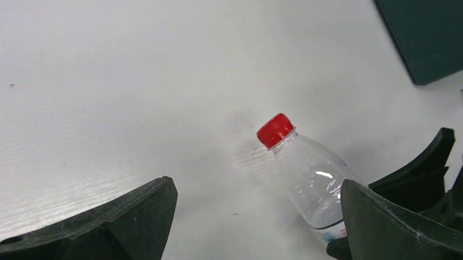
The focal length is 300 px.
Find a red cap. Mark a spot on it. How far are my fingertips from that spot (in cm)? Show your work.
Where the fingertips would meet: pixel (256, 184), depth ≈ 14.9 cm
Red cap: pixel (278, 128), depth ≈ 26.6 cm
Forward = object depth - fingertip depth = 26.6 - 14.9 = 11.7 cm
Right of the fingertips ≈ 1.5 cm
Down from the fingertips ≈ -3.5 cm
Total distance = √(forward² + right² + down²) = √(11.7² + 1.5² + (-3.5)²) = 12.3 cm
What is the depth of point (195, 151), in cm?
30.3
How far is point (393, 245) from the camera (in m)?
0.088
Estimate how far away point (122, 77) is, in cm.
28.6
